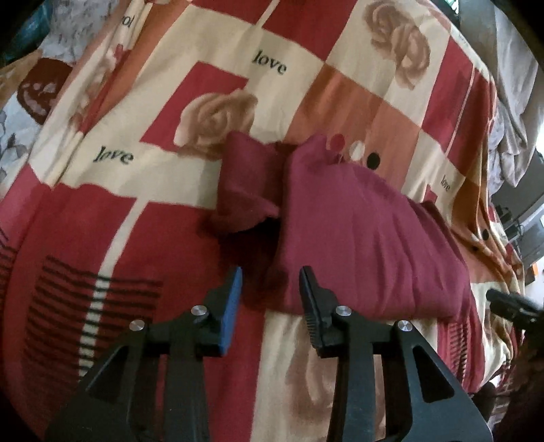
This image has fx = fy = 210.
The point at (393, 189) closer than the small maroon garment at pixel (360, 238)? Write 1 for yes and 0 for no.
0

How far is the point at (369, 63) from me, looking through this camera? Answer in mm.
261mm from the camera.

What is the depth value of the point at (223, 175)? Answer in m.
About 0.187m from the camera.

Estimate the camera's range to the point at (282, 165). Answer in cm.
That's 22.4cm.

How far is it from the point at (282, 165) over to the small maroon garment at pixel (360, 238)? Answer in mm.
They're about 114mm apart.

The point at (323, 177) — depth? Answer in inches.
It's roughly 8.8in from the lens.

